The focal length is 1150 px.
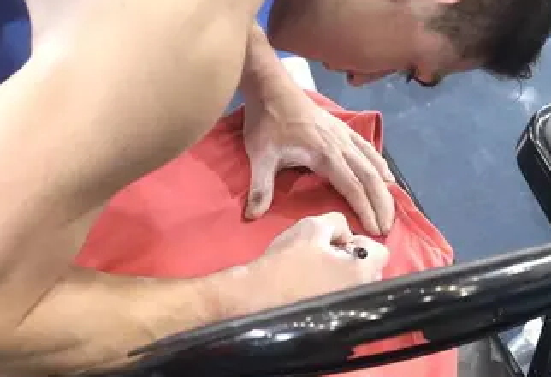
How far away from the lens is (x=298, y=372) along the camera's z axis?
2.37 feet

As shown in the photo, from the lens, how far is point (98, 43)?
2.43ft

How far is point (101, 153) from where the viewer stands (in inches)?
29.6

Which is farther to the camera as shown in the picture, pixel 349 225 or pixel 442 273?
pixel 349 225

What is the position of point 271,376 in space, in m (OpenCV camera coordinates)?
(0.00, 0.12, 0.72)

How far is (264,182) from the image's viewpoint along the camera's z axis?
1.13 meters

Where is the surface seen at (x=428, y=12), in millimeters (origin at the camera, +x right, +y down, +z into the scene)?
(136, -156, 1028)

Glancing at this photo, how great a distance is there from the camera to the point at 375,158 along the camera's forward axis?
119 centimetres

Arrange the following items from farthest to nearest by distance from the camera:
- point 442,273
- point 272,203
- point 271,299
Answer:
point 272,203 > point 271,299 > point 442,273

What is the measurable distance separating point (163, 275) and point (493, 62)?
0.38m

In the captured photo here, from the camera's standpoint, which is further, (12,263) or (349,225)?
(349,225)

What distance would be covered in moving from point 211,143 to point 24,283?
16.1 inches

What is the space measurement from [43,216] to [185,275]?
290mm

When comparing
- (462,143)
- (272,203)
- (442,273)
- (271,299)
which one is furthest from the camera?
(462,143)

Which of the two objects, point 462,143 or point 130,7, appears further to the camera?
point 462,143

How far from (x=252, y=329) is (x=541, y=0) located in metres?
0.52

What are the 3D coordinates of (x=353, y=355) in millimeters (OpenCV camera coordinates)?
(49, 105, 731)

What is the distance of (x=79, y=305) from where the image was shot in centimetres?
88

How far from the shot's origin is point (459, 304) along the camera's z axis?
694mm

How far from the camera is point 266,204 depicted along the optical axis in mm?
1114

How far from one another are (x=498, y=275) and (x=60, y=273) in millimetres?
328

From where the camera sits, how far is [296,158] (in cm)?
116

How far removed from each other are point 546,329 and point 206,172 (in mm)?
357
